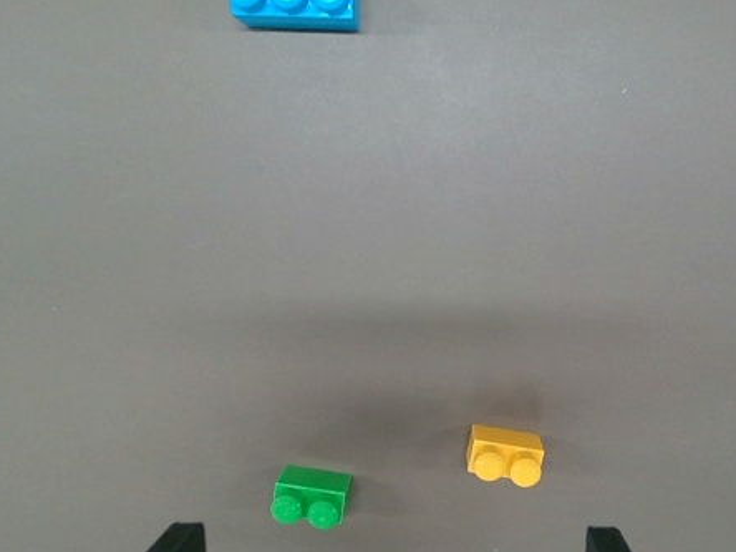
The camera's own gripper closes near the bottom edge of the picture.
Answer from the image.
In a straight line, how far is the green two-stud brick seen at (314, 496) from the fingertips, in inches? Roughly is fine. 17 inches.
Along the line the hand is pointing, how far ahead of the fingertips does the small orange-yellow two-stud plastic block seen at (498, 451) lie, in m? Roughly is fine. 0.38 metres.
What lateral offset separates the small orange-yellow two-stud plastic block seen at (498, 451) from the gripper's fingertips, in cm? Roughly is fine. 6 centimetres to the right.
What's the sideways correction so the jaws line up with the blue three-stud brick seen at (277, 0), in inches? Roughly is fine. 4 inches to the left.
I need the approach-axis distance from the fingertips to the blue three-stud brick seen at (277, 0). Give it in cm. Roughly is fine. 34 centimetres.
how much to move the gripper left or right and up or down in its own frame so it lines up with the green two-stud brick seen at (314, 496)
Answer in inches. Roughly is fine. 4 inches to the left, then 6 inches down.
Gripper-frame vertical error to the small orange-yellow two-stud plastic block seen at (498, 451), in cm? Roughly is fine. 11 centimetres down.
